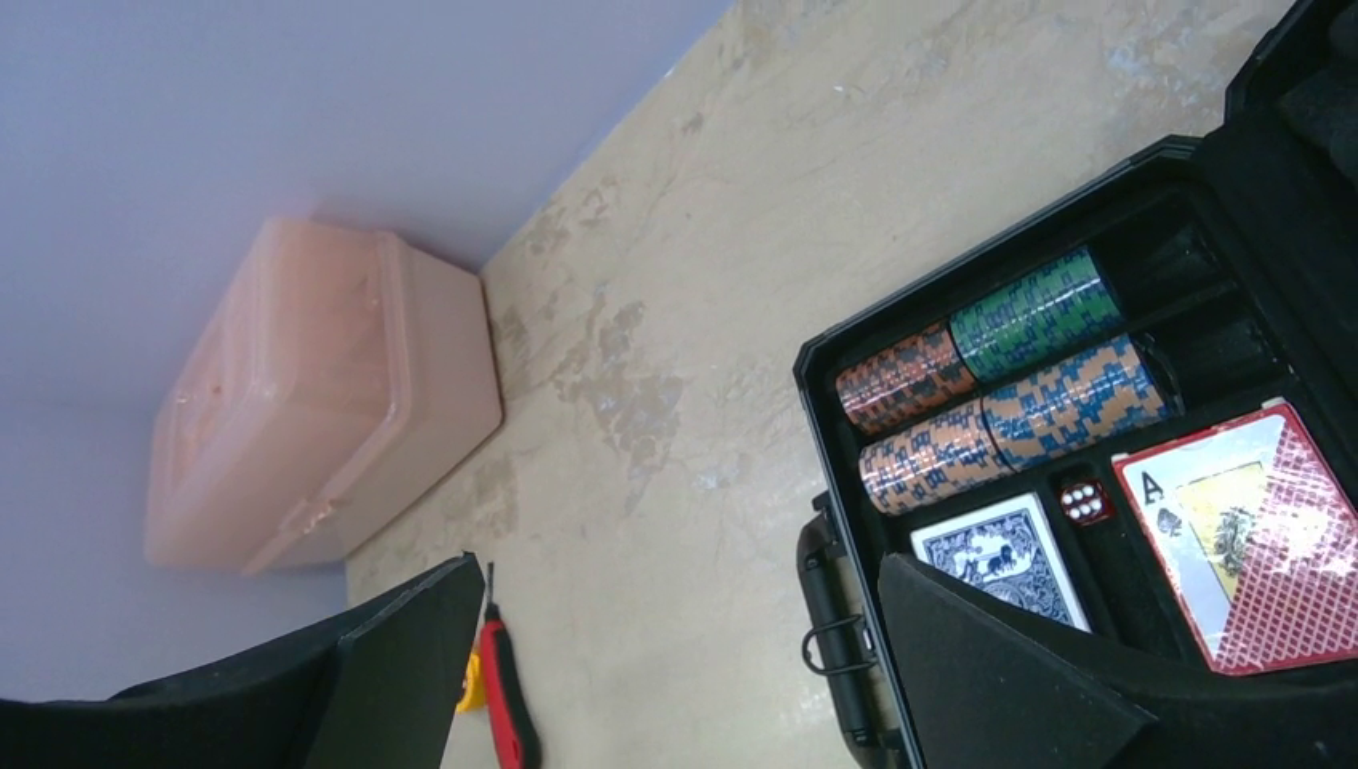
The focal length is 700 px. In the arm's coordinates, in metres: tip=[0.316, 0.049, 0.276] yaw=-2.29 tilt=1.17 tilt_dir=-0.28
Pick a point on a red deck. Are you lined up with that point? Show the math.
Red deck: pixel (1265, 529)
Going straight down, the gripper lands at: (1054, 566)
Error right in the picture ~ 0.079 m
Error up in the picture ~ 0.012 m
Picture right, in the arm's axes = (cos(yaw), sin(yaw)) = (cos(-2.29), sin(-2.29)) = (-0.659, -0.752)
Picture up, in the arm's axes = (-sin(yaw), cos(yaw)) = (0.752, -0.659)
Move = error right * picture right + error up * picture up = 0.079 * (-0.659, -0.752) + 0.012 * (0.752, -0.659) = (-0.043, -0.067) m
Goal = tip + move = (0.316, 0.049) + (-0.043, -0.067) = (0.273, -0.018) m
Distance to move = sqrt((-0.043)**2 + (-0.067)**2) = 0.080 m
Lined up (within 0.02 m)? 0.080 >= 0.02, so no
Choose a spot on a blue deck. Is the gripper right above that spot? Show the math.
Blue deck: pixel (1006, 553)
Going straight down, the gripper lands at: (1054, 566)
Error right in the picture ~ -0.020 m
Error up in the picture ~ 0.006 m
Picture right, in the arm's axes = (cos(yaw), sin(yaw)) = (cos(-2.29), sin(-2.29)) = (-0.659, -0.752)
Picture up, in the arm's axes = (-sin(yaw), cos(yaw)) = (0.752, -0.659)
Move = error right * picture right + error up * picture up = -0.020 * (-0.659, -0.752) + 0.006 * (0.752, -0.659) = (0.018, 0.011) m
Goal = tip + move = (0.316, 0.049) + (0.018, 0.011) = (0.334, 0.060) m
Distance to move = sqrt(0.018**2 + 0.011**2) = 0.021 m
Lined up (within 0.02 m)? 0.021 >= 0.02, so no
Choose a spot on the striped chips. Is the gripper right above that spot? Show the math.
Striped chips: pixel (1038, 410)
Going straight down, the gripper lands at: (1054, 566)
Error right in the picture ~ 0.009 m, after correcting for the viewing angle (in raw pixels, the point is left of the landing spot)
Error up in the picture ~ 0.067 m
Picture right, in the arm's axes = (cos(yaw), sin(yaw)) = (cos(-2.29), sin(-2.29)) = (-0.659, -0.752)
Picture up, in the arm's axes = (-sin(yaw), cos(yaw)) = (0.752, -0.659)
Move = error right * picture right + error up * picture up = 0.009 * (-0.659, -0.752) + 0.067 * (0.752, -0.659) = (0.044, -0.051) m
Goal = tip + move = (0.316, 0.049) + (0.044, -0.051) = (0.360, -0.002) m
Distance to move = sqrt(0.044**2 + (-0.051)**2) = 0.067 m
Lined up (within 0.02 m)? 0.067 >= 0.02, so no
